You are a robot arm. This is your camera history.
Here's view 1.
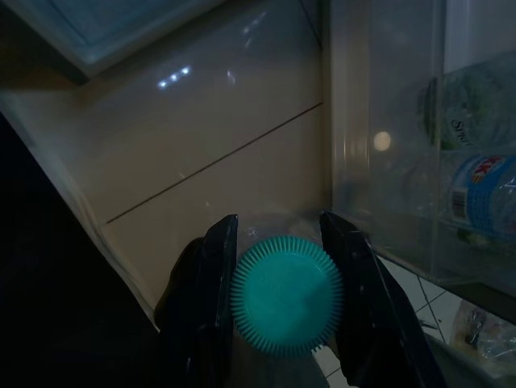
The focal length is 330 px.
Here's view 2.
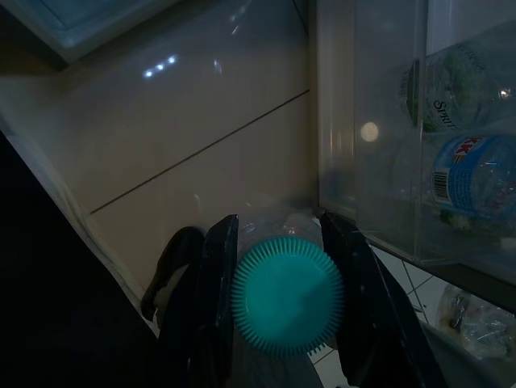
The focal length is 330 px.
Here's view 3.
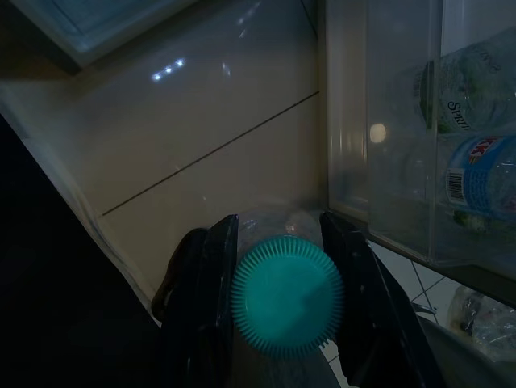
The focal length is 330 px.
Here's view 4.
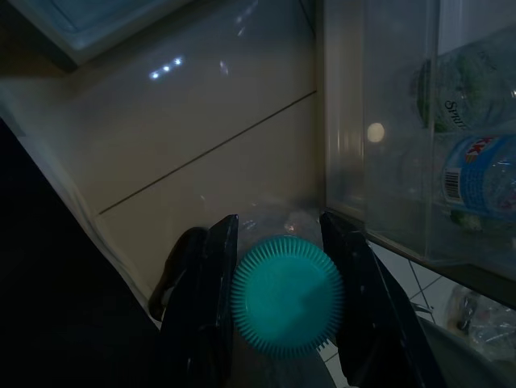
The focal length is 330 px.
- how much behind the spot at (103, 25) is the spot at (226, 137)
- 8.3 inches
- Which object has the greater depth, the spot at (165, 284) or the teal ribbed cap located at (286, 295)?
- the spot at (165, 284)
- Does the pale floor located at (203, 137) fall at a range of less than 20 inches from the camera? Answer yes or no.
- no
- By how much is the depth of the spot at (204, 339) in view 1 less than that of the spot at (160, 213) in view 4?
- 23.2 inches
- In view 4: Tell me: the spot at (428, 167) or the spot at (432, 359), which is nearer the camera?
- the spot at (432, 359)
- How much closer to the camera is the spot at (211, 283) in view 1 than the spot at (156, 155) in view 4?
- 22.1 inches
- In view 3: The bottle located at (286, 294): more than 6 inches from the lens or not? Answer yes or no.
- no
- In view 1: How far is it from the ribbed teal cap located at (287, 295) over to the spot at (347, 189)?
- 25.2 inches
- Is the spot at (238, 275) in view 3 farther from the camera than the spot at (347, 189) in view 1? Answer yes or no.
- no
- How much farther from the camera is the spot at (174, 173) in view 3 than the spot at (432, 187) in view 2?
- 14.5 inches
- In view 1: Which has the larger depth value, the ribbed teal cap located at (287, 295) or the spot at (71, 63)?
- the spot at (71, 63)
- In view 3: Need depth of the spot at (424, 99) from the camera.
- 11.9 inches
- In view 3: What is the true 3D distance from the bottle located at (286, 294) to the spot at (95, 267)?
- 26.8 inches
